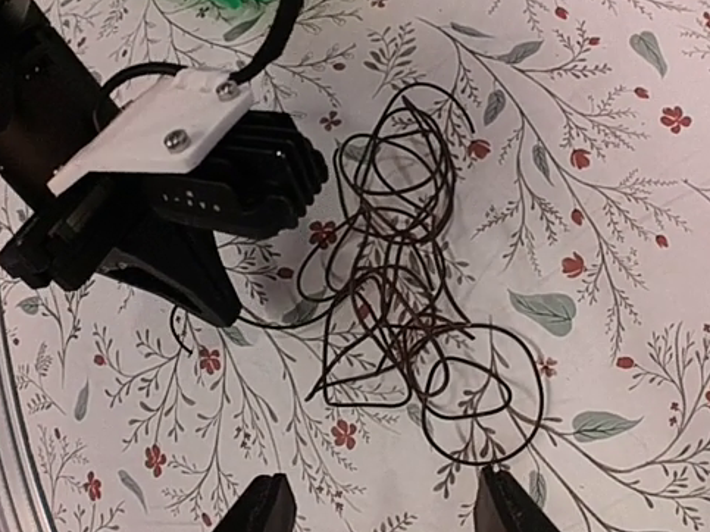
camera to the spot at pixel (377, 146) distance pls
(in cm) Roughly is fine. 27 centimetres, roughly.
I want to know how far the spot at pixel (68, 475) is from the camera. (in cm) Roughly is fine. It's 29 centimetres away.
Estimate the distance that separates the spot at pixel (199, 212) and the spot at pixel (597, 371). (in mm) They're about 182 millimetres apart.
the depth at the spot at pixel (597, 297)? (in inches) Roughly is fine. Roughly 8 inches.
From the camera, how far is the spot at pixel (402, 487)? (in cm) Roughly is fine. Approximately 23 centimetres.
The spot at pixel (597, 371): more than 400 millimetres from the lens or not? No
